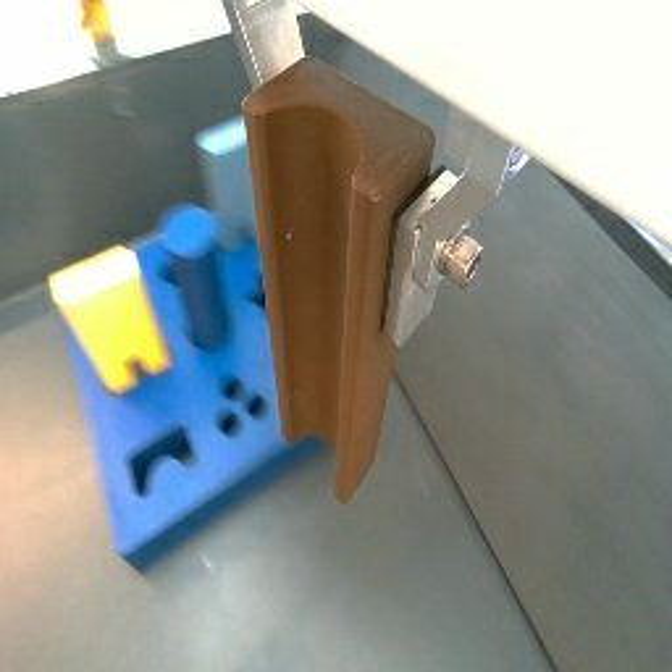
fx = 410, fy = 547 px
How far is the board located at (x=179, y=500) from where the picture was taken? (in centimeters)
Answer:
33.3 cm
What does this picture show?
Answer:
A gripper holds a brown grooved block above a gray surface, where a blue board with shaped holes has yellow and blue pieces standing in it.
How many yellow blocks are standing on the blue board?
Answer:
There is one yellow block on the board.
Hey, which is nearer the camera, the surface at (x=536, y=263) or the yellow notched block located at (x=108, y=311)?
Answer:
the yellow notched block located at (x=108, y=311)
